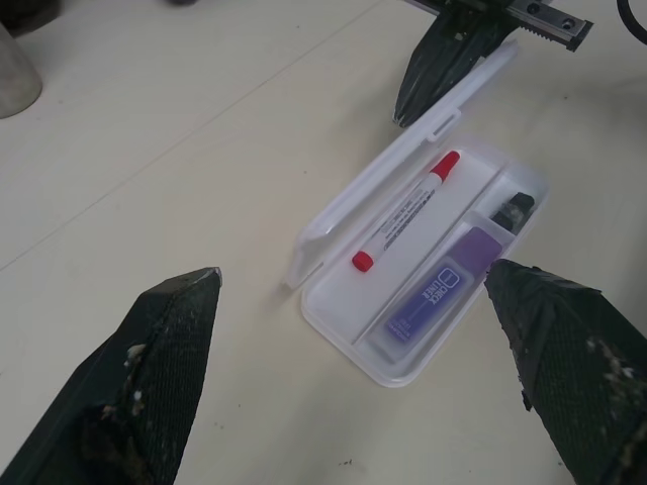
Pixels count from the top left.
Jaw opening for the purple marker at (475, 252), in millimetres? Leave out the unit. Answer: 23
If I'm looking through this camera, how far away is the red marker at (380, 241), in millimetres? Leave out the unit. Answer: 272
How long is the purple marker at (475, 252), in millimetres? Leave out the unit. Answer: 105
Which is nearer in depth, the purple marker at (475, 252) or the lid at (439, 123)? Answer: lid
